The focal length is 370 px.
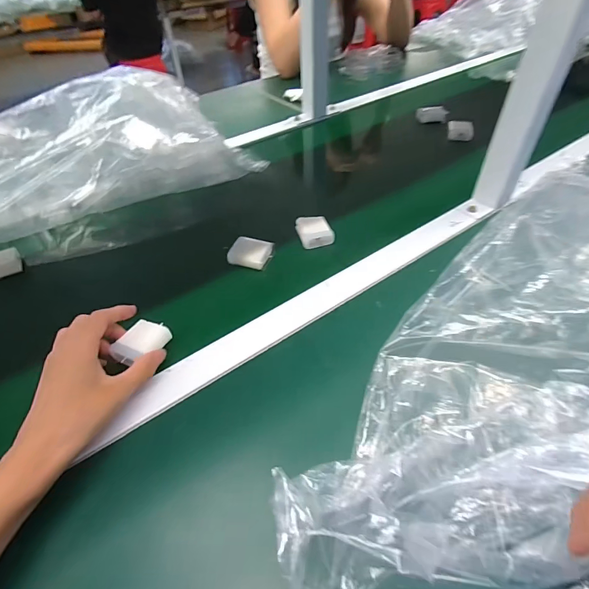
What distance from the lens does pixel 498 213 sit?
51.4 cm

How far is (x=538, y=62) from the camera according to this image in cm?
41.7

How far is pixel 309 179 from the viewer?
91.3cm

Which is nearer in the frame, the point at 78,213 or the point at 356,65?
the point at 78,213

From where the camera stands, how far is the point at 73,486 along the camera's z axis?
285 mm

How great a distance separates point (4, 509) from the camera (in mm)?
243

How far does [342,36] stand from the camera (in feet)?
3.693

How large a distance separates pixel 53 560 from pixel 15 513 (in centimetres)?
4.6

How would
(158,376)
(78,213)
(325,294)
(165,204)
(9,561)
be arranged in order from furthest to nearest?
(165,204) > (78,213) > (325,294) > (158,376) > (9,561)

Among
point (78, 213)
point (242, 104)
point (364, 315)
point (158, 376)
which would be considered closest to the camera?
point (158, 376)

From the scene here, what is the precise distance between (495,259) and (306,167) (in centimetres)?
59.4

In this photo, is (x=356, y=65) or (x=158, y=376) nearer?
(x=158, y=376)

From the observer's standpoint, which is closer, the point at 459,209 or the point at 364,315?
the point at 364,315

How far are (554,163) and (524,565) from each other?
0.594 metres

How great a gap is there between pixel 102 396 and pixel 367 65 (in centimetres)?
108.4

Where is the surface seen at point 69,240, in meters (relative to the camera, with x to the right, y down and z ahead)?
(-0.375, -0.091, 0.610)

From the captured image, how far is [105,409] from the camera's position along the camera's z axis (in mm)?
312

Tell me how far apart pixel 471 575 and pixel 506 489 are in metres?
0.085

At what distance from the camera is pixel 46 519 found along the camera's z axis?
10.62 inches

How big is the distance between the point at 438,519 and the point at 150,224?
611mm

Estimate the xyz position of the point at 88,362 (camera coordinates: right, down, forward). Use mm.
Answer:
(-178, 59, 316)

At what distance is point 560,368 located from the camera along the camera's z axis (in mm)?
339

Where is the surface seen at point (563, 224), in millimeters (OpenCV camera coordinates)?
(381, -99, 517)
